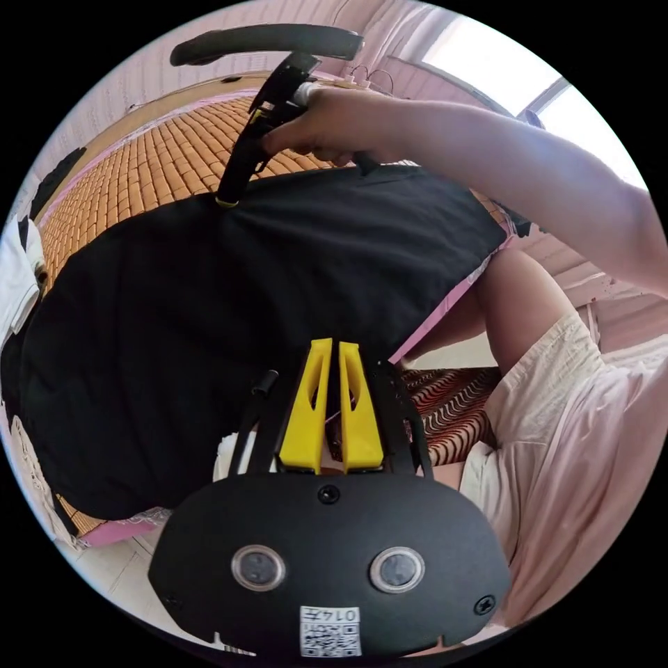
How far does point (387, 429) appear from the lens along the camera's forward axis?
69 millimetres

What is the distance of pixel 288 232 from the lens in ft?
0.61

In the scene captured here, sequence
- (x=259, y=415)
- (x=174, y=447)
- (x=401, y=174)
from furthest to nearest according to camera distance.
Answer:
(x=401, y=174) > (x=174, y=447) > (x=259, y=415)

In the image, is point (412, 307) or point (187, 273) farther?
point (412, 307)

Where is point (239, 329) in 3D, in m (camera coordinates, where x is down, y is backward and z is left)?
(-0.010, -0.159, 0.086)

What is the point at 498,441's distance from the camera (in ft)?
0.67

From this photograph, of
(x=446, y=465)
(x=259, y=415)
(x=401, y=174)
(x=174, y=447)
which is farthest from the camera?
(x=401, y=174)

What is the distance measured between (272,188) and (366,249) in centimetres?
14.3

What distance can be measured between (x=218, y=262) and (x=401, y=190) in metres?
0.29

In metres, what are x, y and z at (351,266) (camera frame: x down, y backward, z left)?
(-0.077, -0.195, -0.014)

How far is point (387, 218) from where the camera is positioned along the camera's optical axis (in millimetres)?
227

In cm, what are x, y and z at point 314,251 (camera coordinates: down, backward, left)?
(-9.2, -18.8, 2.4)

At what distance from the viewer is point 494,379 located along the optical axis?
11.51 inches

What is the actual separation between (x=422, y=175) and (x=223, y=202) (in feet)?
1.19

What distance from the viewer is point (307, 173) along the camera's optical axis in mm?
212

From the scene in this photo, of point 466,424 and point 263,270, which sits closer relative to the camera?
point 263,270

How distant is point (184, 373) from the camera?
139 millimetres

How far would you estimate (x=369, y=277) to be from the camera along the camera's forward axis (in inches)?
7.82

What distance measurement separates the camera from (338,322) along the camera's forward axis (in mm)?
181

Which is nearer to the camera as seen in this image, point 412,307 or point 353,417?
point 353,417

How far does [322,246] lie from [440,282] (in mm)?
156

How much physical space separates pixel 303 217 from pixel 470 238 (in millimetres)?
303

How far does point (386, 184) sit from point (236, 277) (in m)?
0.27
